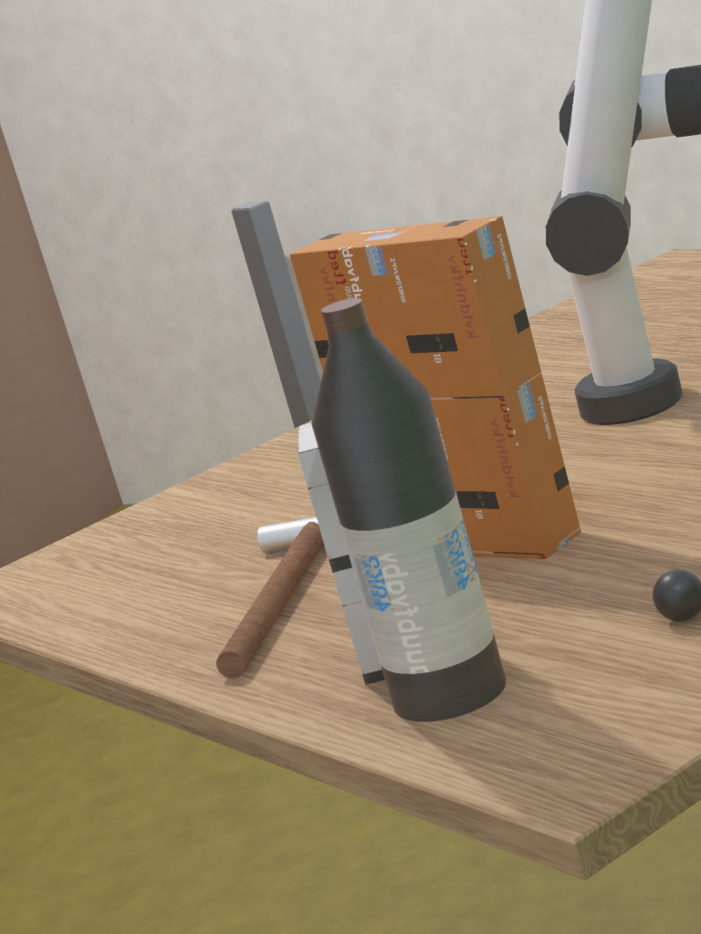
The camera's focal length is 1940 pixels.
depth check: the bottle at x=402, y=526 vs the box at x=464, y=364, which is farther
That's the box.
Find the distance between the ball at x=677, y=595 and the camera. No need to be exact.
Roughly 146 cm from the viewpoint.
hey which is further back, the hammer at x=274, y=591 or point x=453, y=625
The hammer at x=274, y=591 is deeper.
